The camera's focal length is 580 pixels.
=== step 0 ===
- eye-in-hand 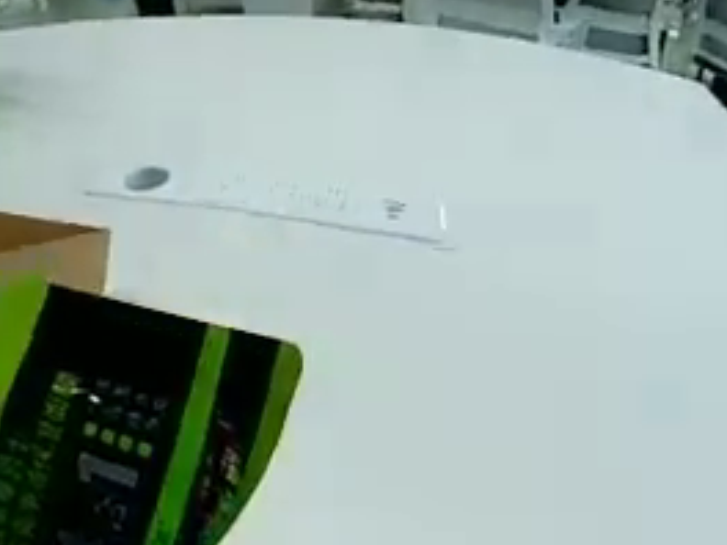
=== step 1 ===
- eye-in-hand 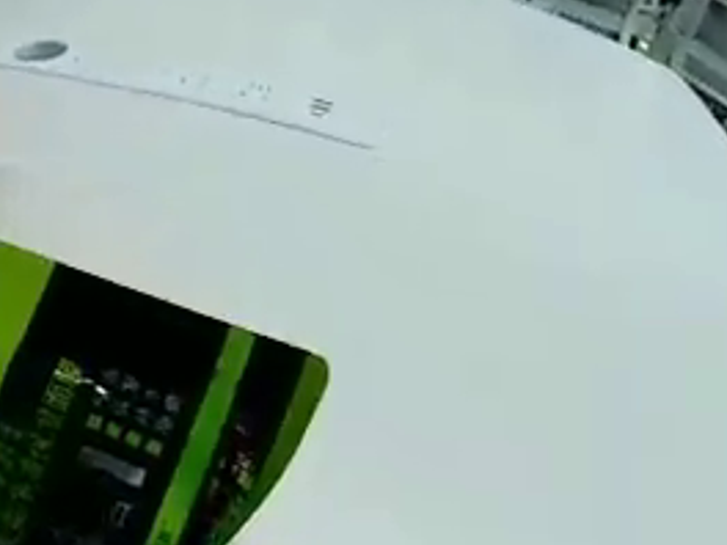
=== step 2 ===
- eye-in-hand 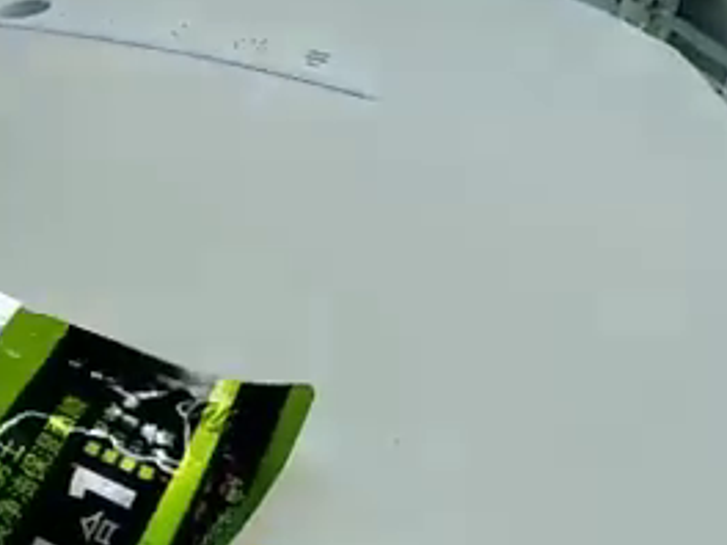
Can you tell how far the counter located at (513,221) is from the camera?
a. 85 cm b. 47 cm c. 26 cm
c

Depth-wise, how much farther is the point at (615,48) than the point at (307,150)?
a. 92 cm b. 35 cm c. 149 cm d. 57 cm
b

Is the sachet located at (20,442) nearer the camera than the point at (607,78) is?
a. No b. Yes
b

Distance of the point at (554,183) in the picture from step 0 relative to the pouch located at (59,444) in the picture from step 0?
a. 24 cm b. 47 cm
b

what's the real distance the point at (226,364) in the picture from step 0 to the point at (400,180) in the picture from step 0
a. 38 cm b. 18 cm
a

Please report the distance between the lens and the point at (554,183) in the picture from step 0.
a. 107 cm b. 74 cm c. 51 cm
c

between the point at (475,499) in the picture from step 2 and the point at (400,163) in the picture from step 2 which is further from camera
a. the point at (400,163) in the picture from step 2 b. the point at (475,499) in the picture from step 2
a

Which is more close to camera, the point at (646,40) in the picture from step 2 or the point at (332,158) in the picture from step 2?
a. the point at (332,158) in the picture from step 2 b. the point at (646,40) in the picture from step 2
a

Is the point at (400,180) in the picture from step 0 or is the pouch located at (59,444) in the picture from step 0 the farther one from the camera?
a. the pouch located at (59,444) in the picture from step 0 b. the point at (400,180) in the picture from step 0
b

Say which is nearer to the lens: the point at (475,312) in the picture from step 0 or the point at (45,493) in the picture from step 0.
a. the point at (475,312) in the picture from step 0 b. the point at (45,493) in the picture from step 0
b

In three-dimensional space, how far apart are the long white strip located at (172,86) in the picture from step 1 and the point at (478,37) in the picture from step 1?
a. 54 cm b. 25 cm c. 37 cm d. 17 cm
c

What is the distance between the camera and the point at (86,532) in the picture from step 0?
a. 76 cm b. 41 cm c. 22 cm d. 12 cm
d

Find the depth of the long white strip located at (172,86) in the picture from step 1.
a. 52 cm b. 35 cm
b

